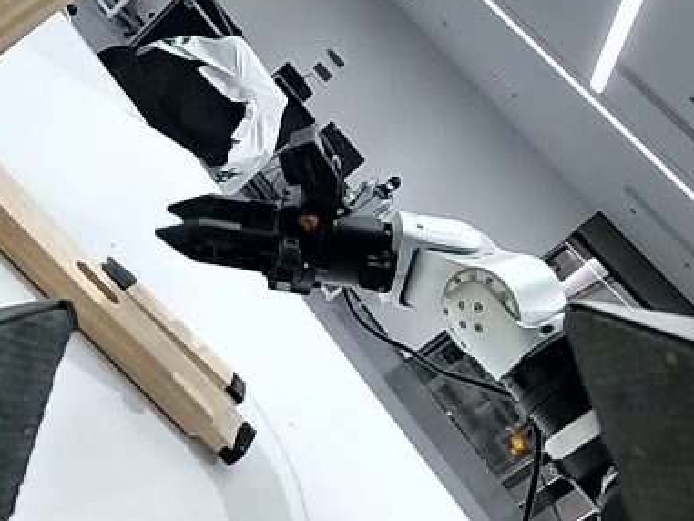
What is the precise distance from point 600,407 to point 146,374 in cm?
25.9

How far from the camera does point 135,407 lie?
11.28 inches

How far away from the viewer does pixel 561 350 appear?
30.5cm

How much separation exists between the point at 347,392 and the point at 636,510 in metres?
0.58

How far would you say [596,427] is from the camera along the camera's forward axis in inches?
11.33

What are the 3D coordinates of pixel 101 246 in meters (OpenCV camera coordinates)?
(-0.176, -0.010, 0.385)

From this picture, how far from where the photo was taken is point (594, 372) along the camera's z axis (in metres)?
0.08

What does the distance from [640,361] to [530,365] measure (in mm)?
247

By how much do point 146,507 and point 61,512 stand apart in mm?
48

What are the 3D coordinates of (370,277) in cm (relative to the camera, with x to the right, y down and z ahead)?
(1.5, 1.1, 34.9)

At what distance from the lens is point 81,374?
268 mm

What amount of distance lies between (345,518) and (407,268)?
199mm

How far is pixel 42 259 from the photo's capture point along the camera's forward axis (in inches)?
10.90

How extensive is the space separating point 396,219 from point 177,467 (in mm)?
197

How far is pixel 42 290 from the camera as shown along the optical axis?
28.0cm

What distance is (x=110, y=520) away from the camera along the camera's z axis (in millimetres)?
219

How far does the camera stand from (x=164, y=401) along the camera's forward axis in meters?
0.30

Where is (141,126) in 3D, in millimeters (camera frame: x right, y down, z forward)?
(-266, -173, 703)
